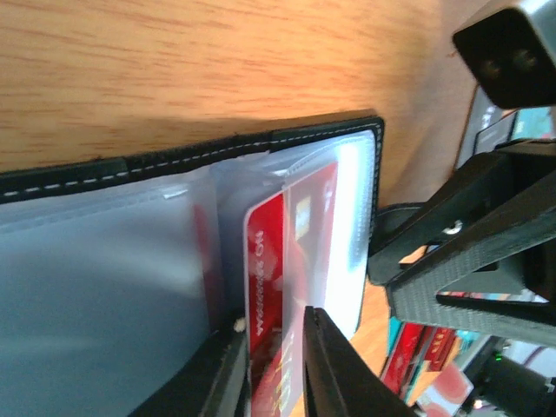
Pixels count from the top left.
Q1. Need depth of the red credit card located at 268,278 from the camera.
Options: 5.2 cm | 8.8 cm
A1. 8.8 cm

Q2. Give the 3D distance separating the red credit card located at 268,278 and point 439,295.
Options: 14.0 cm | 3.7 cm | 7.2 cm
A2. 7.2 cm

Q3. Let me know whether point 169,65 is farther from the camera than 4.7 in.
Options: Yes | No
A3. No

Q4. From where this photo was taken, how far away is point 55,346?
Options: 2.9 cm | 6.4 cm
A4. 6.4 cm

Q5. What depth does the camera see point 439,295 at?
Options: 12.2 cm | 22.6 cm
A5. 12.2 cm

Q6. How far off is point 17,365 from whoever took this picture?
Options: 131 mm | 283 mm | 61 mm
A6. 61 mm

